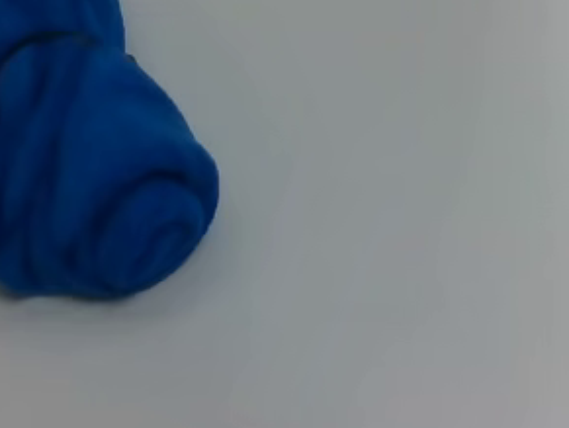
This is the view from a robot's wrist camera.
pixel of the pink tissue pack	no pink tissue pack in view
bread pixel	not visible
point 458,143 camera depth	38 cm
more remote of point 325,36 and the blue cloth seen at 53,114	point 325,36
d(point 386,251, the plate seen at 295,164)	not in this picture
